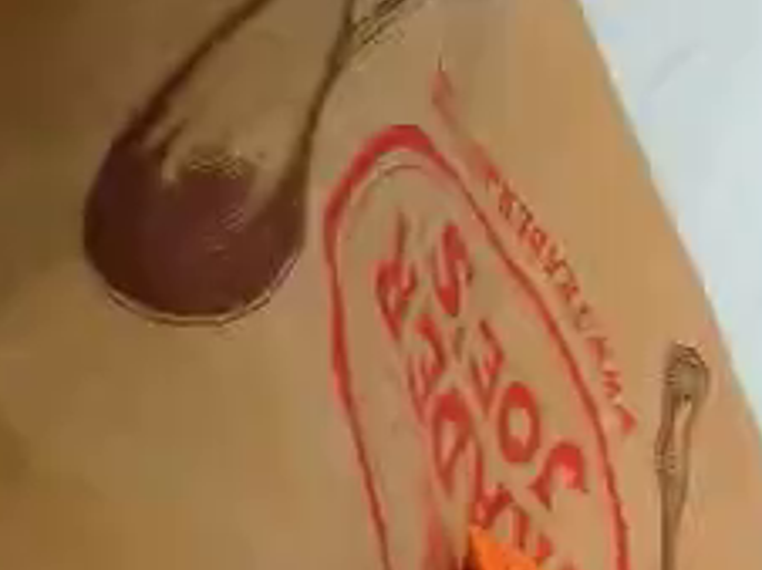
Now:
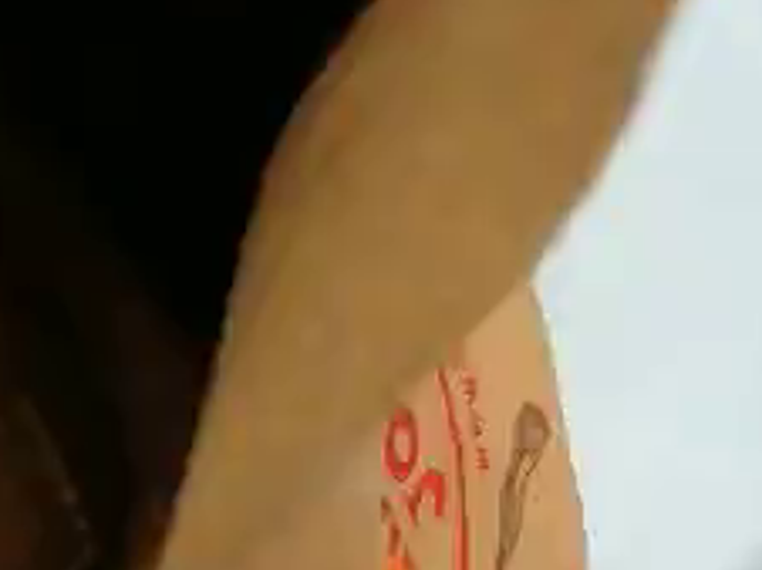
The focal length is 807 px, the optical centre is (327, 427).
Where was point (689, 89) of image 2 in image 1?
out of view
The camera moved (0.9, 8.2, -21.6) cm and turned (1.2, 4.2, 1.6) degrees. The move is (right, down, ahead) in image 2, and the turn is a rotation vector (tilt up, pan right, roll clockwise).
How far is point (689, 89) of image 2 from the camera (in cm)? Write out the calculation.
Same point in image 1: out of view, so can't triangulate
Depth ≈ 52.0 cm
